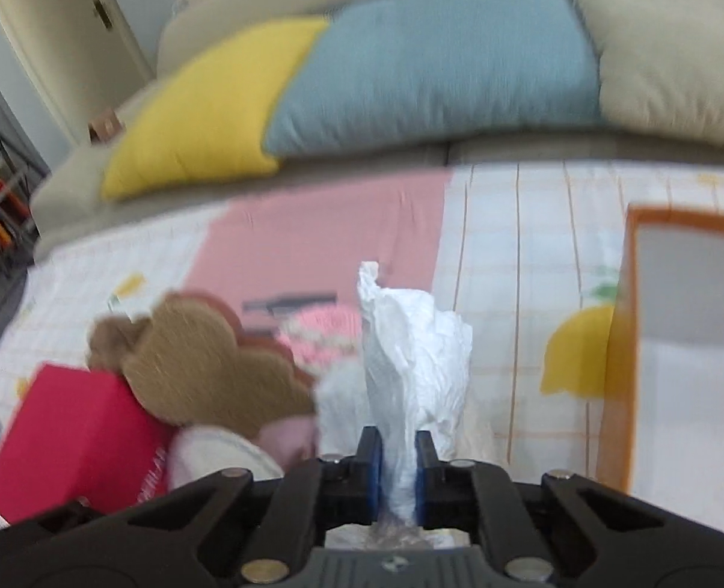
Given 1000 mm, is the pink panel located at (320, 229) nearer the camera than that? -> Yes
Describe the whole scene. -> A black gripper holds a crumpled white item above a surface covered with a white checked cloth that has lemon prints and a pink section. A brown plush-looking item, a red box and other small things lie on the left, and an open white box with an orange rim stands on the right. Yellow, blue and beige cushions are lined up at the back.
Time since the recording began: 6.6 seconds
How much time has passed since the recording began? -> 6.6 seconds have passed since the recording began.
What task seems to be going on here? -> Picking up a crumpled white item
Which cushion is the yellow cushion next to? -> The yellow cushion is next to the blue cushion.
